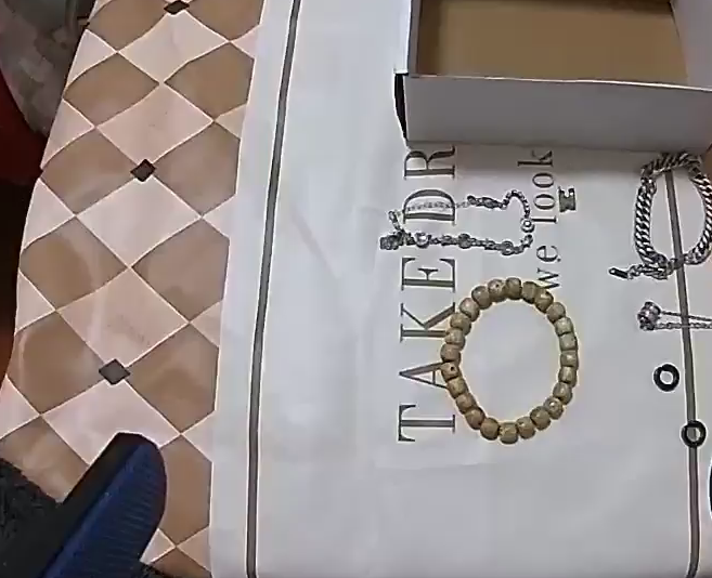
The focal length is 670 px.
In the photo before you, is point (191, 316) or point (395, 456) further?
point (191, 316)

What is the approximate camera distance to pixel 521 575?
0.30 metres

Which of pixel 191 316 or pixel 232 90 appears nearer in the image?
pixel 191 316

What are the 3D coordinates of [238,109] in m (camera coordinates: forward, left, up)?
(0.385, 0.071, 0.106)

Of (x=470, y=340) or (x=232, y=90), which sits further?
(x=232, y=90)

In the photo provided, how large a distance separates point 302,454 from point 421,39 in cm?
25.1

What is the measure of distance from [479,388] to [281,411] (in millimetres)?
101

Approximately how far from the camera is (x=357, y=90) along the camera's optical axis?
0.38 m

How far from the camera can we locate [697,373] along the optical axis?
315 mm

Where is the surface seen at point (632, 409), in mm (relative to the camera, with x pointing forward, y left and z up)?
(315, -139, -63)

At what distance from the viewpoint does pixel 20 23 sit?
470 mm

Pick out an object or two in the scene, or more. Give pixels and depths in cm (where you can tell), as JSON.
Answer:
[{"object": "thin silver chain", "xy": [457, 231]}, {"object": "thick silver chain bracelet", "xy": [672, 213]}, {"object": "empty white cardboard box", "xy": [574, 34], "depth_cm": 37.5}, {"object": "cloth-covered table", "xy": [167, 117], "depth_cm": 38.9}, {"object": "beaded bracelet", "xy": [512, 360]}]

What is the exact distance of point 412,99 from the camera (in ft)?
1.06

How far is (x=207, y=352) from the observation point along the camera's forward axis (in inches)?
13.66

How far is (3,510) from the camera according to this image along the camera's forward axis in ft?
0.99

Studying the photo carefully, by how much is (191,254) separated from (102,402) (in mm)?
96

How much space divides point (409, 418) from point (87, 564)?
0.25 metres

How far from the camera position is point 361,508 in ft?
1.04
